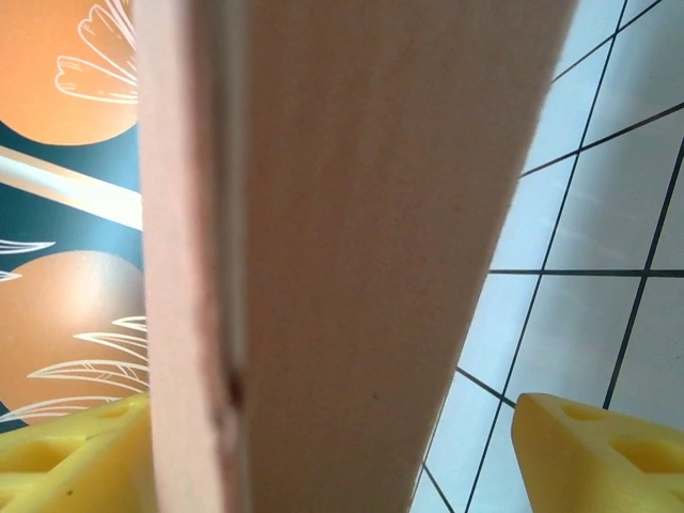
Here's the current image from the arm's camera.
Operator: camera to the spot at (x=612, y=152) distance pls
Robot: ~28.4 cm
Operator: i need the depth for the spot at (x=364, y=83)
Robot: ~4.7 cm
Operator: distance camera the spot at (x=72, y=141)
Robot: ~53.2 cm
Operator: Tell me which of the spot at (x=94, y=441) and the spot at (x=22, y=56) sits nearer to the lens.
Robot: the spot at (x=94, y=441)
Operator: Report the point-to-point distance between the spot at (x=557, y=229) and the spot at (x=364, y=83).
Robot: ~31.8 cm
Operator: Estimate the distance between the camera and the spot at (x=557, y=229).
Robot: ~32.0 cm
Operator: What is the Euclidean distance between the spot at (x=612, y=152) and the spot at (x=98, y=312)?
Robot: ~56.5 cm
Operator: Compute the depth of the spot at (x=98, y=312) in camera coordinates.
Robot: ~53.0 cm
